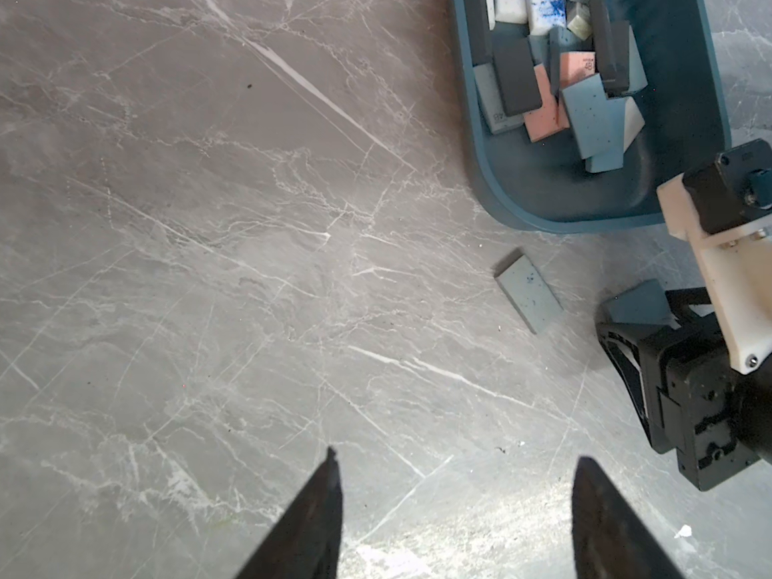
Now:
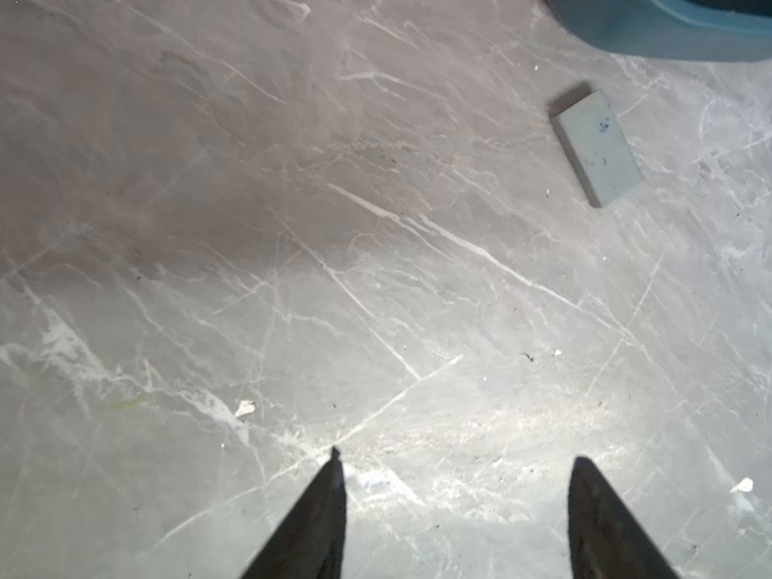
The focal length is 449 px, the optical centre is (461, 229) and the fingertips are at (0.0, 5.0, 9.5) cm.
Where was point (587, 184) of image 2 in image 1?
[525, 319]
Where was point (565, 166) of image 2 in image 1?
[509, 308]
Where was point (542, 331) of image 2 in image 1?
[509, 429]
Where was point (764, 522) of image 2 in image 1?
[706, 561]
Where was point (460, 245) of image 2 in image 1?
[442, 375]
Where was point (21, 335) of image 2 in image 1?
[154, 482]
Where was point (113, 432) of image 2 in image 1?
[215, 545]
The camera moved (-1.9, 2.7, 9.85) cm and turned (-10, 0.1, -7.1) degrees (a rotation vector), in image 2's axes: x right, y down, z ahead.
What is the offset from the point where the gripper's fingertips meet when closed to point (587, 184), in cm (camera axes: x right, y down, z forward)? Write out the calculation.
Same point in image 1: (525, 319)
Lens distortion: small
Corrected for the turn = (525, 319) rotated by (10, -0.1, 7.1) degrees = (516, 247)
Shift in x = 516 − 587 = -71 px
Pixels from centre = 516 − 461 = 55 px
Depth = (focal length × move right − pixels from centre × move ahead) ÷ shift = (449 × (-1.9) − 55 × 9.85) ÷ (-71) = (-853.1 − 541.75) ÷ (-71) = -1394.85 ÷ (-71) = 19.6 cm
Right of the camera = (x − centre x) × depth ÷ focal length = (587 − 461) × 19.6 ÷ 449 = 5.5 cm
Down from the camera = (y − centre y) × depth ÷ focal length = (184 − 229) × 19.6 ÷ 449 = -2.0 cm
From the fingertips = (right, down, depth) − fingertips = (5.5, -2.0, 19.6) − (0.0, 5.0, 9.5) = (5.5, -7.0, 10.1) cm
If I closed now, would that point be between the fingertips? no
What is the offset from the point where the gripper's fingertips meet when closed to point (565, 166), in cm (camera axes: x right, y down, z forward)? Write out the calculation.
Same point in image 1: (509, 308)
Lens distortion: small, but non-square pixels can throw off triangulation
Depth by eye ≈ 20.6 cm
Right of the camera ≈ 4.8 cm
Down from the camera ≈ -2.7 cm
From the fingertips = (right, down, depth) − fingertips = (4.8, -2.7, 20.6) − (0.0, 5.0, 9.5) = (4.8, -7.7, 11.1) cm
If I closed now, would that point be between the fingertips? no
